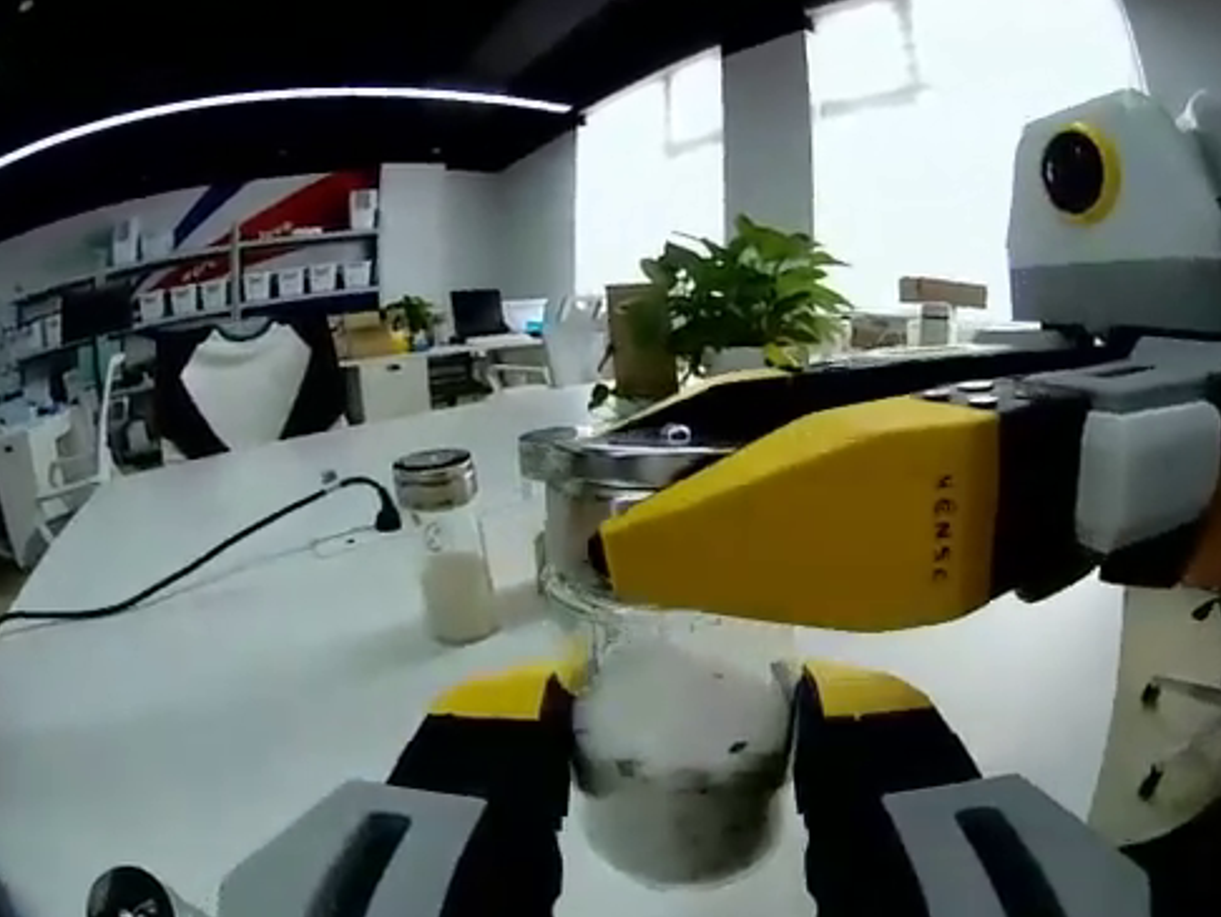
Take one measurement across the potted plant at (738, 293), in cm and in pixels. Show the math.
Physical size: about 35.8 cm
Endpoints: (632, 304), (827, 285)
Size in pixels = sqrt((827 - 632)^2 + (304 - 285)^2) = 196 px
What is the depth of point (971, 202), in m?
1.945
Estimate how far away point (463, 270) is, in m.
4.781
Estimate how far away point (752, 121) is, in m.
2.610
